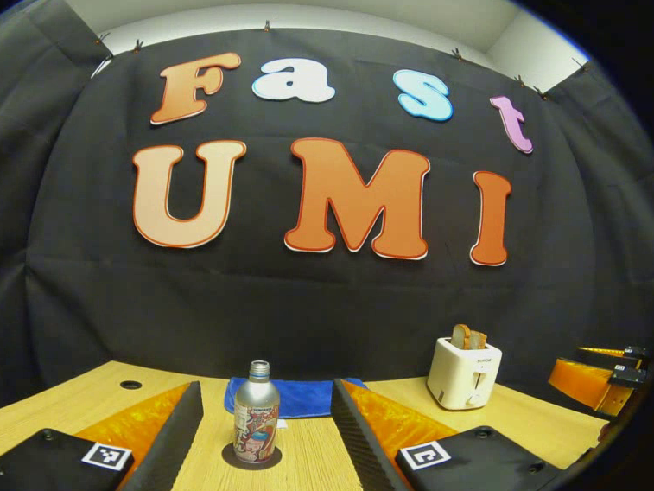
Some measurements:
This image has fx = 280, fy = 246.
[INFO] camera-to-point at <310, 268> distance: 58.7 centimeters
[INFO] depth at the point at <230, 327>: 55.0 centimeters
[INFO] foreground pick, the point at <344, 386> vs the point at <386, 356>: the point at <344, 386>
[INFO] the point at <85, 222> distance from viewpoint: 49.6 centimeters
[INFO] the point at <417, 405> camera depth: 49.0 centimeters
